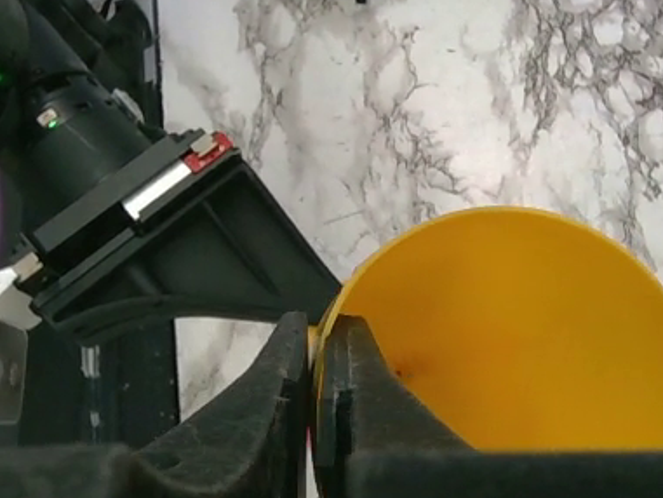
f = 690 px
Using depth, how far is the surface at (75, 80) from the surface at (644, 333)? Answer: Approx. 24.1 centimeters.
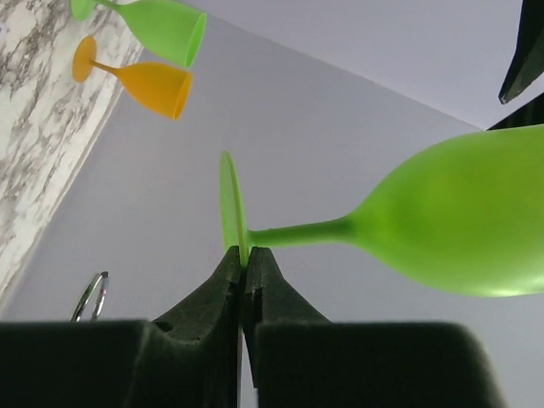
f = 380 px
Using depth, how far is the surface at (38, 77) from the surface at (413, 32)? Answer: Approx. 76.0 centimeters.
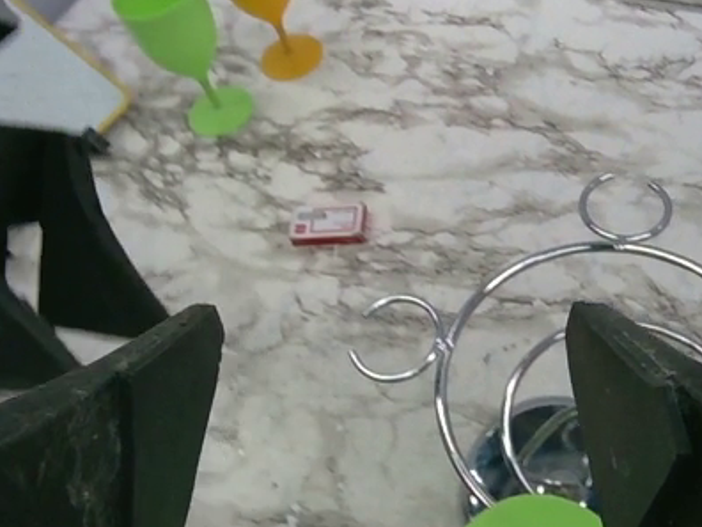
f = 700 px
Using depth, how far is the surface at (447, 6) from the surface at (697, 105)? Answer: Approx. 31.0 centimeters.
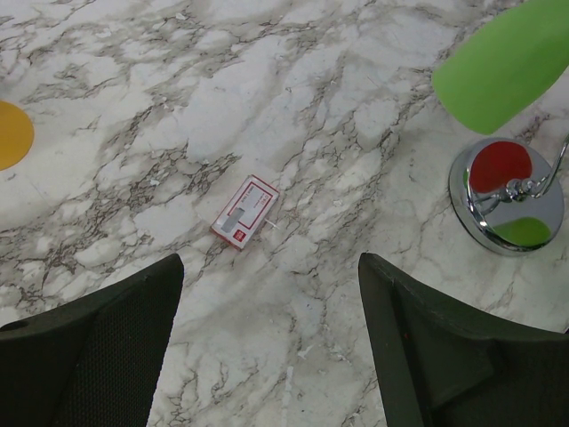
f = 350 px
Using depth, how far is the surface at (323, 363) from the surface at (95, 54)? Answer: Approx. 39.7 centimeters.
